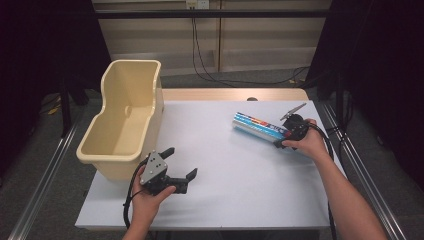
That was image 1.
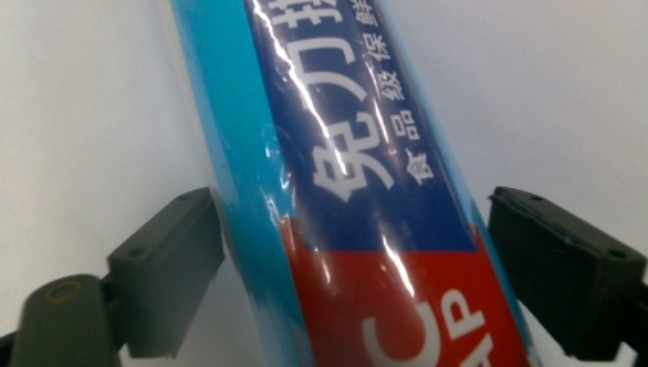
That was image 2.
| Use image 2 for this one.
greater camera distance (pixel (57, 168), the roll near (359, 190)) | Pixel (57, 168) |
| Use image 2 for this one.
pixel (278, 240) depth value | 6 centimetres |
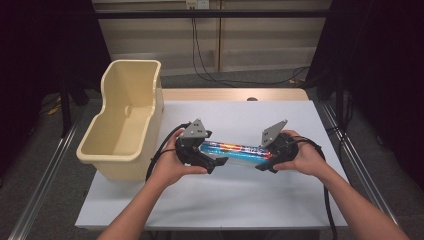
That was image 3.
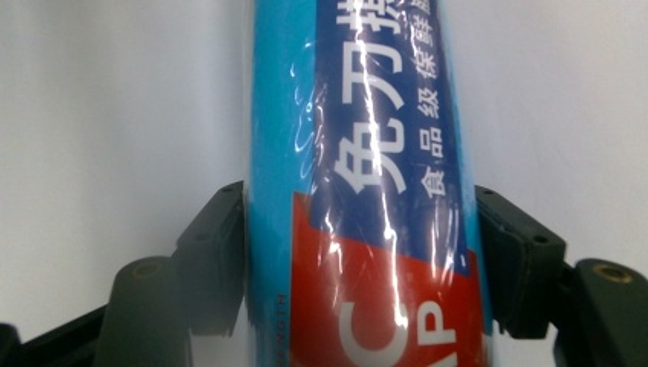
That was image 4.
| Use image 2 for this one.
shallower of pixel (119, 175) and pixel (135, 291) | Pixel (135, 291) |
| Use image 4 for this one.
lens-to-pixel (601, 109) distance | 20 centimetres |
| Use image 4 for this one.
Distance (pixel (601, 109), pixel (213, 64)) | 23 centimetres |
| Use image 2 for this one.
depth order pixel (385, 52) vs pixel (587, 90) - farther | Pixel (587, 90) |
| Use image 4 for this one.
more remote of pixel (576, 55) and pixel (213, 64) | Pixel (576, 55) |
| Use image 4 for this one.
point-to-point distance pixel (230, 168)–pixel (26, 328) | 11 centimetres |
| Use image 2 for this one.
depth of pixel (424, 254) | 6 centimetres |
